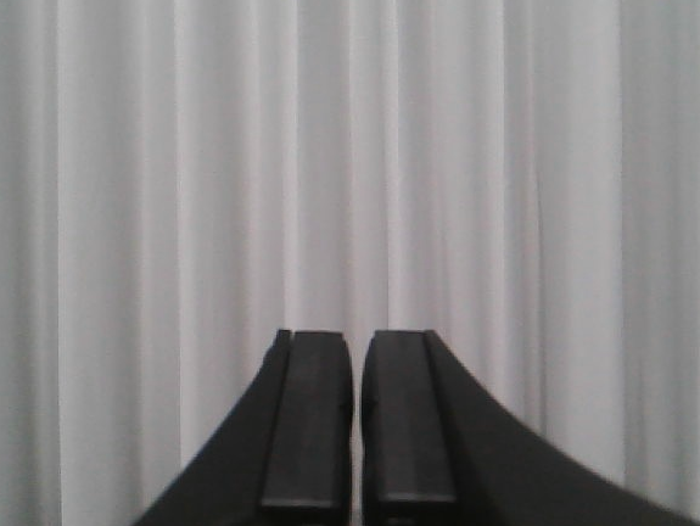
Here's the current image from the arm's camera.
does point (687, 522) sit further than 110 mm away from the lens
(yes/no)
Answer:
no
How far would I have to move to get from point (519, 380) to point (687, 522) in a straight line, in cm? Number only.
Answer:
75.4
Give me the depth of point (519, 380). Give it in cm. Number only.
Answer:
78.3
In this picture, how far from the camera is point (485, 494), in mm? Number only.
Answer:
68
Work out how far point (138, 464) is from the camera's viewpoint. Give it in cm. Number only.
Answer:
81.4
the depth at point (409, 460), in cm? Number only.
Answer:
8.2
